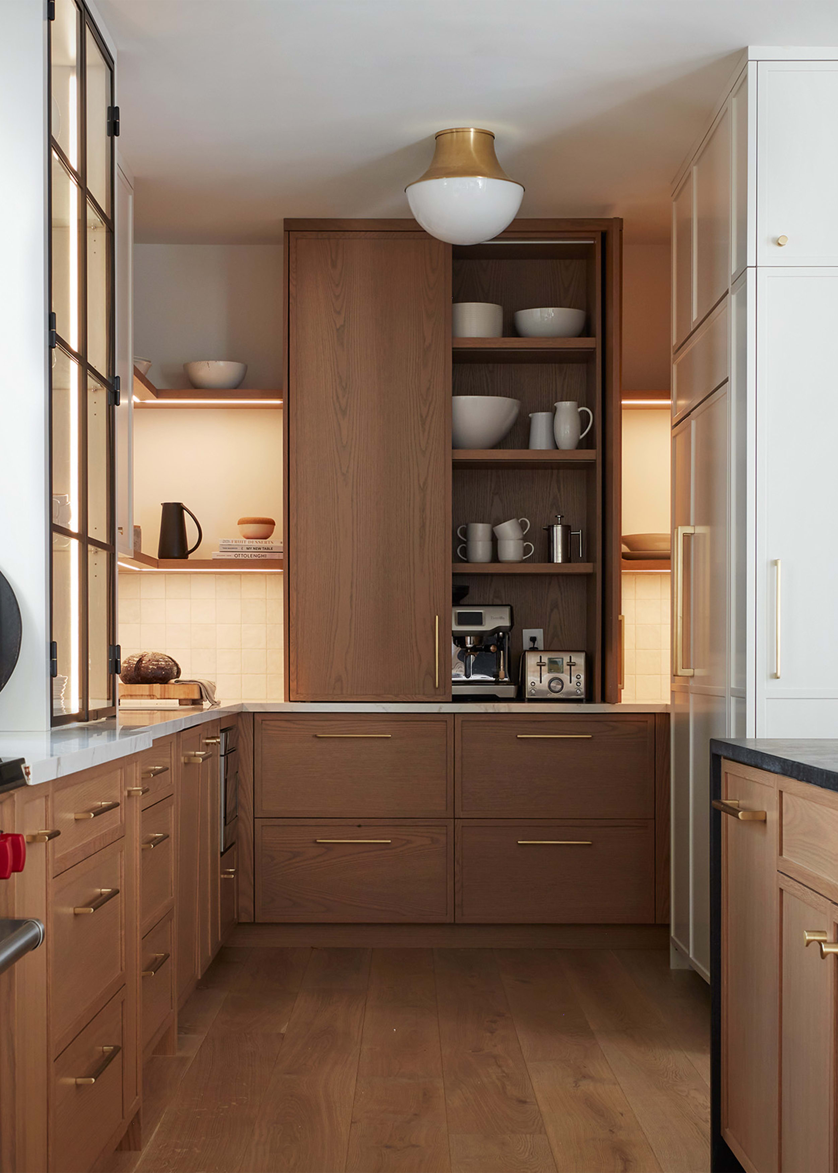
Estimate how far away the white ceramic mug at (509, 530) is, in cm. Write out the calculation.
Edge pixels: (492, 529), (529, 528)
Actual size ≈ 13.7 cm
Size in pixels = sqrt((529 - 492)^2 + (529 - 528)^2) = 37 px
Focal length ≈ 1020 px
Depth = focal length * actual size / size in pixels = 1020 * 13.7 / 37 = 377.7 cm
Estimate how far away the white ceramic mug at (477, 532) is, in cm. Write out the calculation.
Edge pixels: (457, 531), (492, 532)
Actual size ≈ 13.5 cm
Size in pixels = sqrt((492 - 457)^2 + (532 - 531)^2) = 35 px
Depth = focal length * actual size / size in pixels = 1020 * 13.5 / 35 = 393.4 cm
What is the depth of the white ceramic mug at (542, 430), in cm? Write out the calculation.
Edge pixels: (542, 411), (542, 449)
Actual size ≈ 14.3 cm
Size in pixels = 449 - 411 = 38 px
Depth = focal length * actual size / size in pixels = 1020 * 14.3 / 38 = 383.8 cm
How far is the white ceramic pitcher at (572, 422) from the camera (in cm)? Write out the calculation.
Edge pixels: (571, 400), (571, 449)
Actual size ≈ 18.4 cm
Size in pixels = 449 - 400 = 49 px
Depth = focal length * actual size / size in pixels = 1020 * 18.4 / 49 = 383.0 cm
